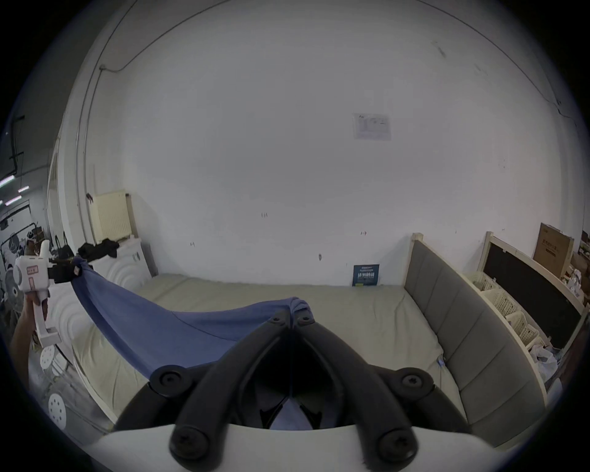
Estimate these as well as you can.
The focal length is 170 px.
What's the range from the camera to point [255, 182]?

~40 inches

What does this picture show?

A black gripper in the foreground and another at the left hold a piece of blue fabric above a bed with a pale greenish cover, against a plain white wall.

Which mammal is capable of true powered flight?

The bat

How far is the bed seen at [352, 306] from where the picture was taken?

~35 inches

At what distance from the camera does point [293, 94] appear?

~32 inches

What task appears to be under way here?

Handling or folding a blue cloth

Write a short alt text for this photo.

A fisheye view of two grippers holding a blue cloth over a bed beside a white wall.

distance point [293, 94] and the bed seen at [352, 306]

~50 inches

